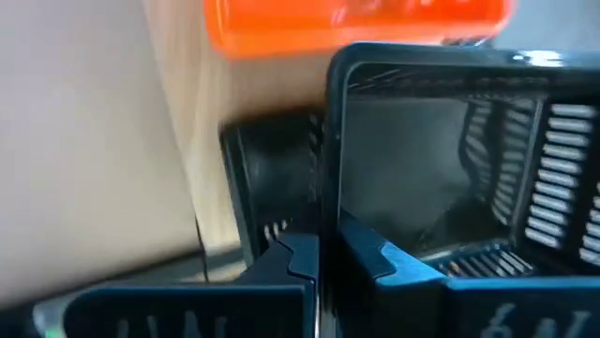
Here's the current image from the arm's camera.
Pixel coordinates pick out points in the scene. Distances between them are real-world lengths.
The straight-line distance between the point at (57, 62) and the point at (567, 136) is 30 centimeters.
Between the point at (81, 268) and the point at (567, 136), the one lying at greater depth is the point at (81, 268).
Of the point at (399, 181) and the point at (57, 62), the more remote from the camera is the point at (57, 62).
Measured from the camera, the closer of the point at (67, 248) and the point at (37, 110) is the point at (37, 110).
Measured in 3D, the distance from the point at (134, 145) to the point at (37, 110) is 6 centimeters.
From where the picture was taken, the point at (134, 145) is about 22 centimeters away.
